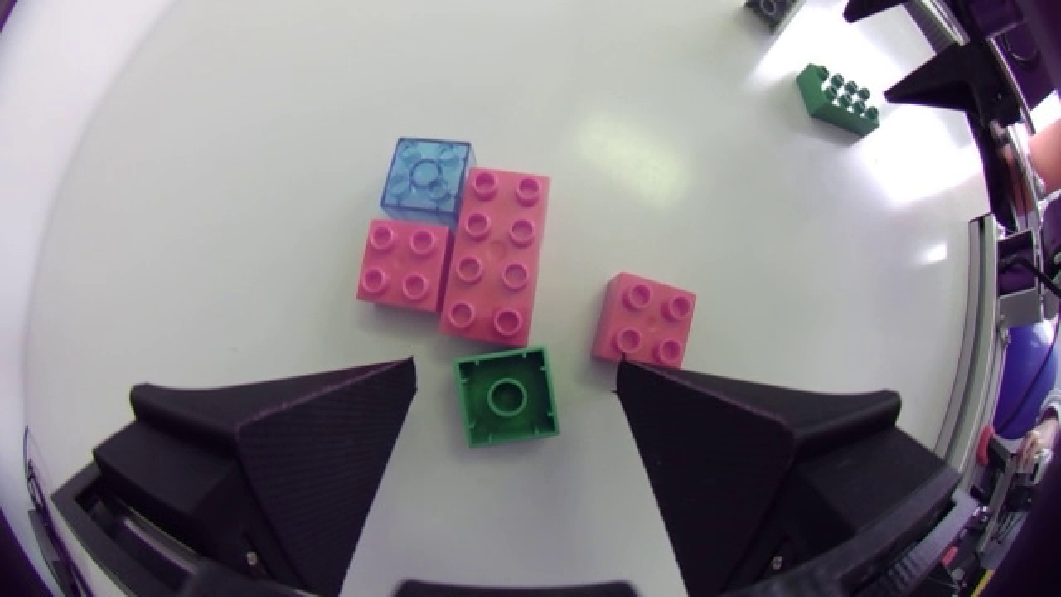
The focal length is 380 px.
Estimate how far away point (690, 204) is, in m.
0.155
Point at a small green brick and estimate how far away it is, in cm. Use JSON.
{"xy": [508, 398], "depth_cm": 12.6}
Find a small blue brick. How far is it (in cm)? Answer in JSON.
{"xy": [428, 174], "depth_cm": 14.0}
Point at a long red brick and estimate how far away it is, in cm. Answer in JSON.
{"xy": [496, 257], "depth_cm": 13.2}
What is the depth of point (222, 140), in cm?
16.9
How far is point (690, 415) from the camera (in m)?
0.076
